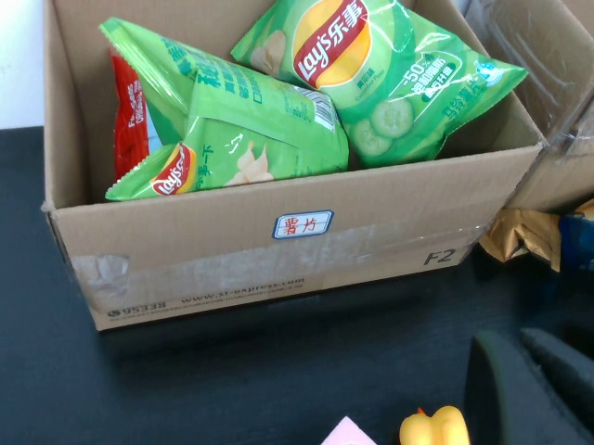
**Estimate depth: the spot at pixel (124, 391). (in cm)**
40.5 cm

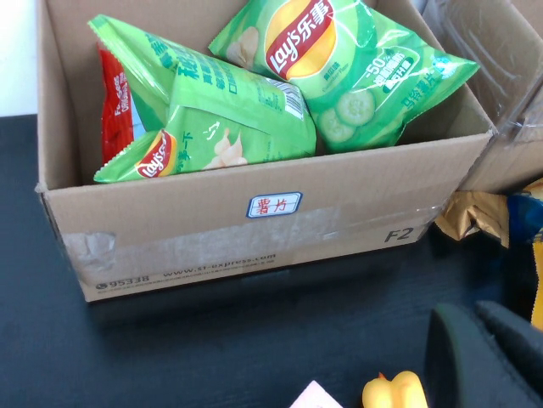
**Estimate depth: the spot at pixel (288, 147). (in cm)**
37.5 cm

